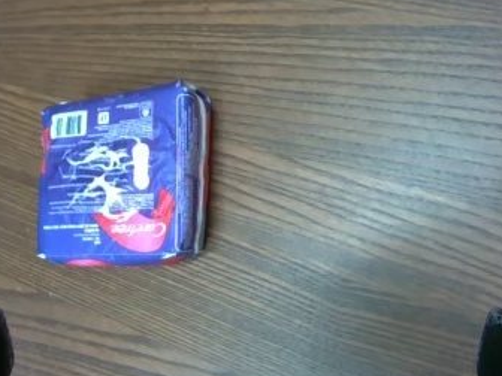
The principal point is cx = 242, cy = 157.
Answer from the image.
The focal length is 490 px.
<question>Can you work out the 3D position of the purple packet relative to the camera? Please use x right, y down, z forward and give the numbers in inches.</question>
<answer>[-3.3, 1.3, 13.2]</answer>
<question>where's the barcode relative to the fingertips? xyz in inches, axes x right, y down, z forward</question>
<answer>[-5.0, -2.4, 10.4]</answer>
